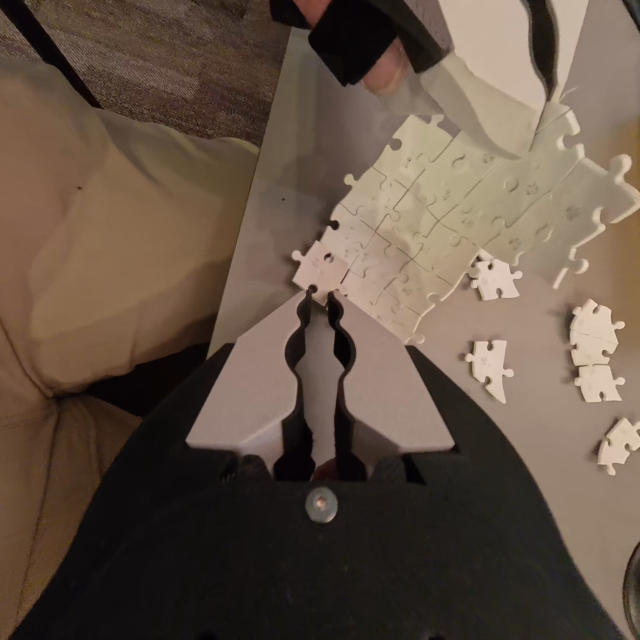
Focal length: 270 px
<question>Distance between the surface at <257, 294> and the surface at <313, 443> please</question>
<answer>They're about 9.2cm apart.</answer>
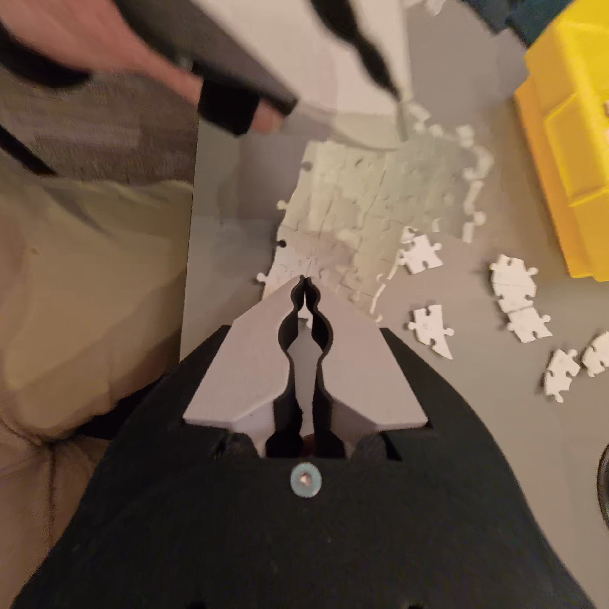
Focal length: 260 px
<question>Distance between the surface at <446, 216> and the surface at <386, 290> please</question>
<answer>They're about 7.7cm apart.</answer>
